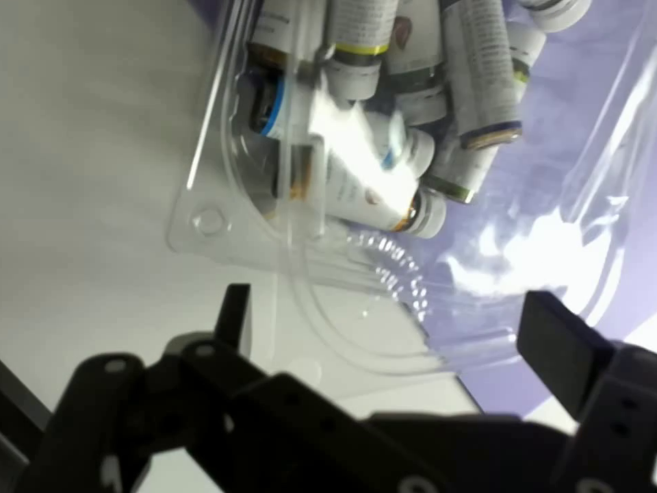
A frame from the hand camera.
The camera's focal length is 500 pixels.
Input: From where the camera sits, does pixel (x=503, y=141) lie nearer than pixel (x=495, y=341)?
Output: Yes
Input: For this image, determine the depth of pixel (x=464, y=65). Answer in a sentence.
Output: Looking through the camera, pixel (x=464, y=65) is about 20.1 cm away.
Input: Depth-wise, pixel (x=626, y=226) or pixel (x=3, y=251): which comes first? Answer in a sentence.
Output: Between pixel (x=626, y=226) and pixel (x=3, y=251), the one more in the foreground is pixel (x=3, y=251).
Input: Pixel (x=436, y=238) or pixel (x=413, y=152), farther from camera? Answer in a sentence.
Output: For pixel (x=436, y=238) versus pixel (x=413, y=152), the deeper object is pixel (x=436, y=238).
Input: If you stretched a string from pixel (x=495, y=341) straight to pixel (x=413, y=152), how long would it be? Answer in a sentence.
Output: In the real scene, pixel (x=495, y=341) and pixel (x=413, y=152) are separated by 14.0 cm, point to point.
